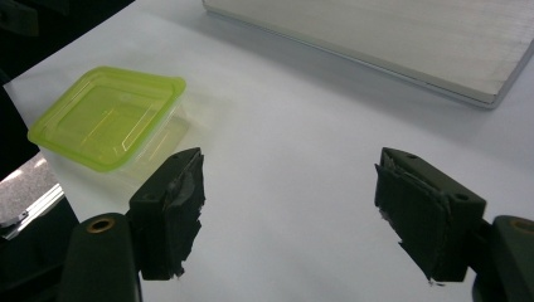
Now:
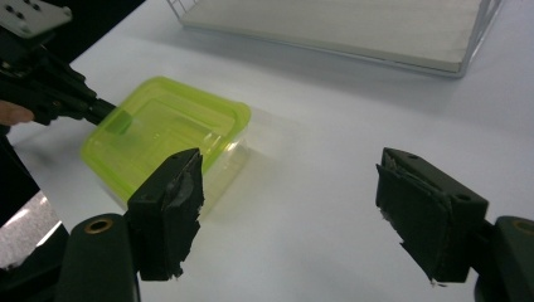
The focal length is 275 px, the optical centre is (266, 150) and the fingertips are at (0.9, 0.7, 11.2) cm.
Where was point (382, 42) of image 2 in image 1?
[415, 60]
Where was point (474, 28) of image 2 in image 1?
[520, 60]
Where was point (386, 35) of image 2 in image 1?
[420, 54]
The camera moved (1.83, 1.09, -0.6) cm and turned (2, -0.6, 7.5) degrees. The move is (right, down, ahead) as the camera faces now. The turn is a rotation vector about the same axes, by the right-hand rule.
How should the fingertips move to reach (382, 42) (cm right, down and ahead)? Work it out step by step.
Same point in image 1: (415, 60)
Lens distortion: small
With the camera's turn undone = (415, 60) rotated by (-2, 0.6, -7.5) degrees = (405, 51)
Parallax in x = 405 - 382 = 23 px
Pixels from centre = 405 - 266 = 139 px
Depth = (focal length · move right - pixels from centre · move ahead) / parallax = (275 · 1.83 - 139 · (-0.6)) / 23 = (503.25 - (-83.4)) / 23 = 586.65 / 23 = 25.5 cm
Right of the camera ≈ 10.8 cm
Down from the camera ≈ -10.2 cm
Offset = (right, down, depth) - fingertips = (10.8, -10.2, 25.5) - (0.9, 0.7, 11.2) = (9.9, -10.9, 14.3) cm
Would closing now pinch that exact spot? no
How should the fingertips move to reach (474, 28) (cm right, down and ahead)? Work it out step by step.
Same point in image 1: (520, 60)
Lens distortion: small
With the camera's turn undone = (520, 60) rotated by (-2, 0.6, -7.5) degrees = (509, 37)
Parallax in x = 509 - 474 = 35 px
Pixels from centre = 509 - 266 = 243 px
Depth = (focal length · move right - pixels from centre · move ahead) / parallax = (275 · 1.83 - 243 · (-0.6)) / 35 = (503.25 - (-145.8)) / 35 = 649.05 / 35 = 18.5 cm
Right of the camera = (x - centre x) · depth / focal length = (474 - 266) · 18.5 / 275 = 14.0 cm
Down from the camera = (y - centre y) · depth / focal length = (28 - 150) · 18.5 / 275 = -8.2 cm
Offset = (right, down, depth) - fingertips = (14.0, -8.2, 18.5) - (0.9, 0.7, 11.2) = (13.1, -8.9, 7.3) cm
Would closing now pinch that exact spot? no
